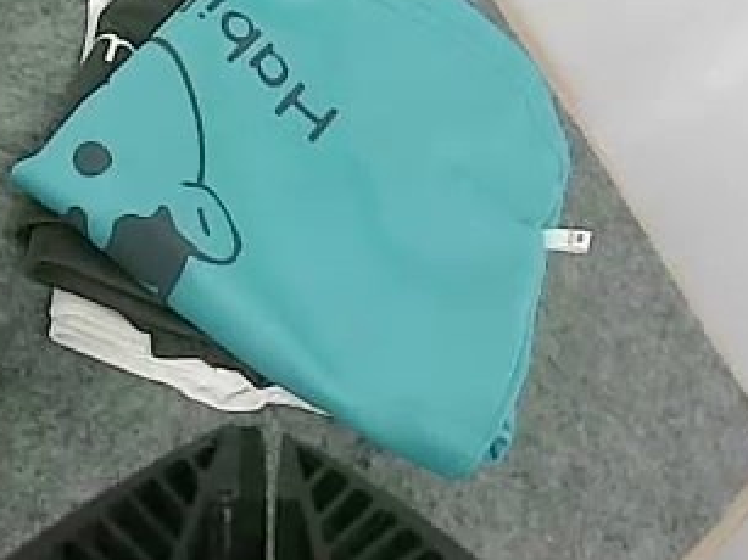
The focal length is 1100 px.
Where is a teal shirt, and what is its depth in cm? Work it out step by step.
Position in the image: (327, 171)
Opposite edges: (161, 30), (532, 323)
Size in pixels = √((532 − 161)² + (323 − 30)²) = 473 px
True size ≈ 14.0 cm
Depth = focal length × true size ÷ size in pixels = 1100 × 14.0 ÷ 473 = 32.6 cm
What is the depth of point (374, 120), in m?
0.337
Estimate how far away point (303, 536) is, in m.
0.118
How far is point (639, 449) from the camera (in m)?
0.433
